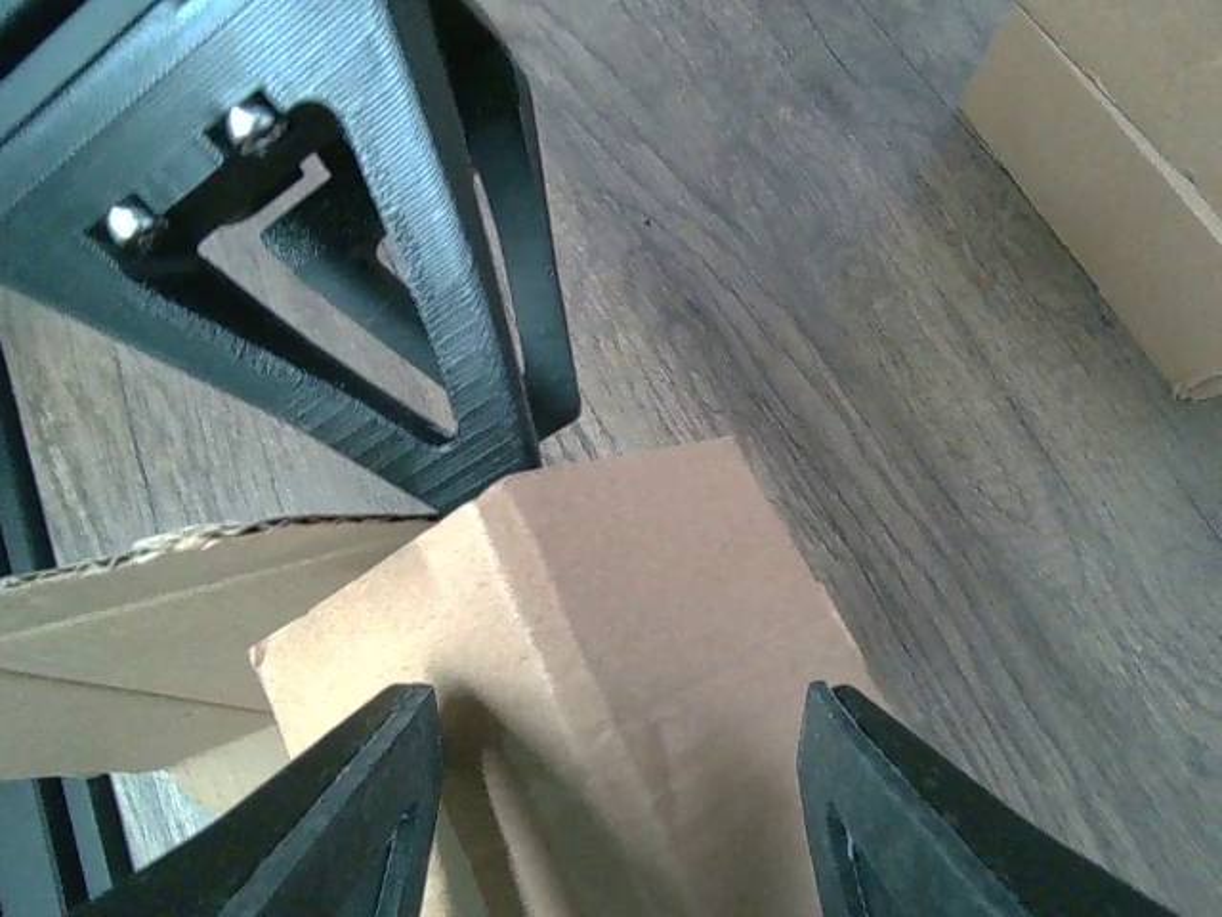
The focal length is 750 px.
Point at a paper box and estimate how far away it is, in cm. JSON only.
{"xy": [617, 621], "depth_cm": 10.1}
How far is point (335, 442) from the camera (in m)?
0.113
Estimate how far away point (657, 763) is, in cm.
9.3
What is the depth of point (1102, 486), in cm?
31.4
